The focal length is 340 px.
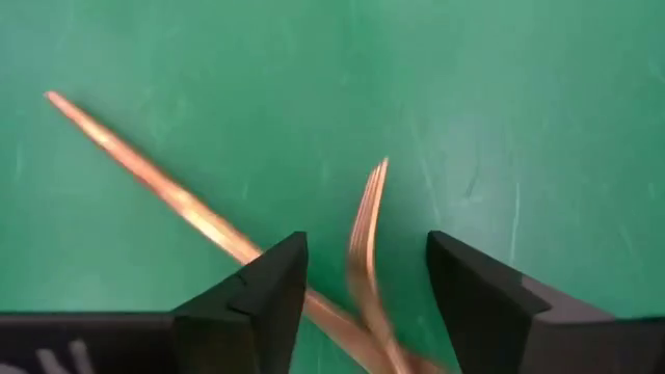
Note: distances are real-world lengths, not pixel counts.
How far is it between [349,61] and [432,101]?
0.034 m

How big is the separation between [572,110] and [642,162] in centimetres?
2.5

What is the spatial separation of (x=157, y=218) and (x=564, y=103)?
5.89 inches

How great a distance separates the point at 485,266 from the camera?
79mm

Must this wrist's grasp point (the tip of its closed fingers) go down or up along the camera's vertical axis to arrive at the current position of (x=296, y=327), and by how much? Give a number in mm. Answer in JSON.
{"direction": "down", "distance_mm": 19}

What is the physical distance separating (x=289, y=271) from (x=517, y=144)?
8.4 centimetres

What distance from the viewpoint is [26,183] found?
142 millimetres

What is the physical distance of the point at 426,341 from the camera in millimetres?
104

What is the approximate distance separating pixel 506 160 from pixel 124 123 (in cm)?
14.8

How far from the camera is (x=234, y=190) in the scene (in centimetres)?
12.5

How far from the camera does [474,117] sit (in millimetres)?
114

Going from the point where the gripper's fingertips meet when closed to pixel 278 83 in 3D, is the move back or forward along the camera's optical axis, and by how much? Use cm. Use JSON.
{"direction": "forward", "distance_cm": 2.1}

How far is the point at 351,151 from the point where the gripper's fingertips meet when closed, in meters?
0.034

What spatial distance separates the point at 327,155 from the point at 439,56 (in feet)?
0.174

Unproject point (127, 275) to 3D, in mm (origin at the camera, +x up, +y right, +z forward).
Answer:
(-33, -79, 126)

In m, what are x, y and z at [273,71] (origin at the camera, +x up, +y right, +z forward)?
(0.045, -0.025, 0.131)

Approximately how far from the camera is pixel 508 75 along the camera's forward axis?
115 mm

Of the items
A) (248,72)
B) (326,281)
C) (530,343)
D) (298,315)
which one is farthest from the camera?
(248,72)

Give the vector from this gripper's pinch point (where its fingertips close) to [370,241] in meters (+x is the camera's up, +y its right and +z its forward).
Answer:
(0.001, 0.000, 0.002)

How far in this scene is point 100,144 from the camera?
13.4cm

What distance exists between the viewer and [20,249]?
5.37 inches

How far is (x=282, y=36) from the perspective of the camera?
133mm

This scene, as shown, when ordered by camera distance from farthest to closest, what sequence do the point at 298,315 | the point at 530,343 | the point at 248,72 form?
the point at 248,72
the point at 298,315
the point at 530,343

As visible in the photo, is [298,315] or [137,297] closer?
[298,315]

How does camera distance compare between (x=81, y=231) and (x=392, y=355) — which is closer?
(x=392, y=355)

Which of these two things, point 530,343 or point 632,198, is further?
point 632,198

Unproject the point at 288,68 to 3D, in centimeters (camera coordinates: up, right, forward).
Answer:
(4.6, -1.9, 13.0)
